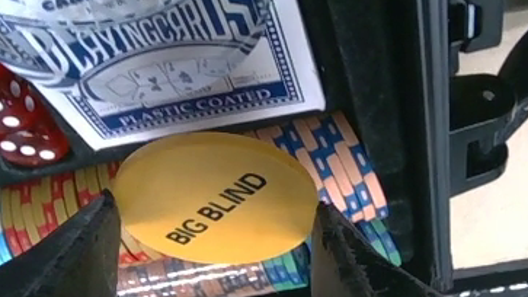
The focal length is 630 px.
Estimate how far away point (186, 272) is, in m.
0.21
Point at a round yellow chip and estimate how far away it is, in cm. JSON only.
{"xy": [217, 197], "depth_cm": 14.1}
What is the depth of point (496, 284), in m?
0.39
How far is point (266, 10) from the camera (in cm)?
12.7
